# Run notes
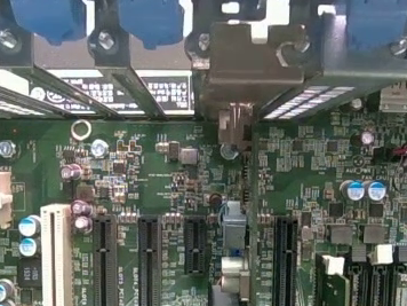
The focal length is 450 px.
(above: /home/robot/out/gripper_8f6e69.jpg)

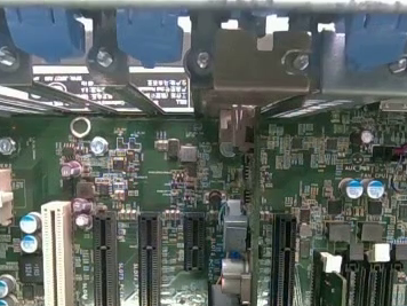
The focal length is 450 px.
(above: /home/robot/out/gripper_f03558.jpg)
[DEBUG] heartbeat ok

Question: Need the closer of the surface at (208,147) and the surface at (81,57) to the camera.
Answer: The surface at (81,57).

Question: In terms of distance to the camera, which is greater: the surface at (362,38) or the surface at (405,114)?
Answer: The surface at (405,114).

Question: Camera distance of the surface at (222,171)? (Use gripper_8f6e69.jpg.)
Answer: 8.1 in.

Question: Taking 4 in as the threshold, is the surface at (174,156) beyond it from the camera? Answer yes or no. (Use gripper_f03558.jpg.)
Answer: Yes.

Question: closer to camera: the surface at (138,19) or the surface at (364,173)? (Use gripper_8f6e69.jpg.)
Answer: The surface at (138,19).

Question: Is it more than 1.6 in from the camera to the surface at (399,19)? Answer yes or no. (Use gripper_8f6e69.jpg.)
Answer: Yes.

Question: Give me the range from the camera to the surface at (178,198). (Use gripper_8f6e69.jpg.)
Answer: 8.1 in.

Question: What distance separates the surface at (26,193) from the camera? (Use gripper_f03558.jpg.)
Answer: 8.1 in.

